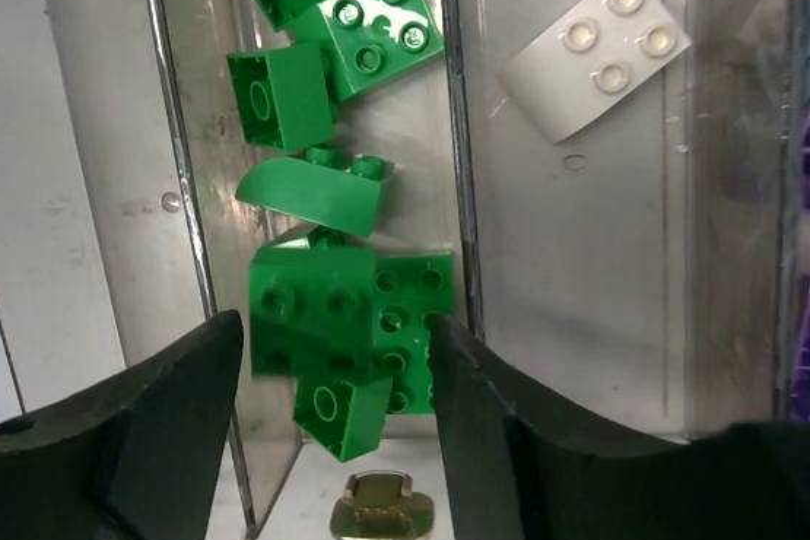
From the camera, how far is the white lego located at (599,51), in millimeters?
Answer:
174 mm.
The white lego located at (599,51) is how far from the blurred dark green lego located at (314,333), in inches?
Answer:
4.8 in.
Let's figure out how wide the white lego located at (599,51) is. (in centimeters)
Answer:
3.1 cm.
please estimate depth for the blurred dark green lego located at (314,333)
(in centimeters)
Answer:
15.7 cm.
